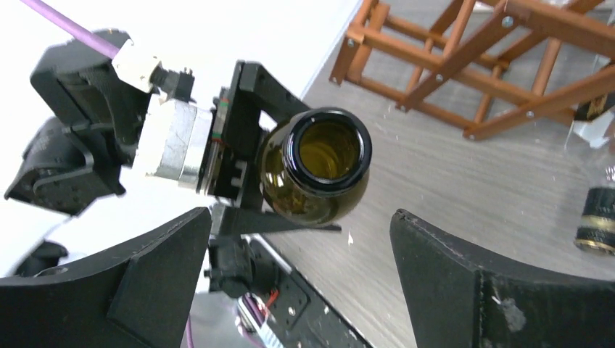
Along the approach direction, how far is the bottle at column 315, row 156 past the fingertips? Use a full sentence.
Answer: Moving straight along its axis, the tool tip reaches the level of the bottle at column 315, row 156 after 1.0 inches.
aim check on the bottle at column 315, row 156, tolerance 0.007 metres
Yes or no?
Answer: No.
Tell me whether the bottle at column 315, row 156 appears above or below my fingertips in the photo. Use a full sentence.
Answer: The bottle at column 315, row 156 appears above the fingertips in the photo.
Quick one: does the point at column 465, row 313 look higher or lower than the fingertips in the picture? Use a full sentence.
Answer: The point at column 465, row 313 is lower in the picture.
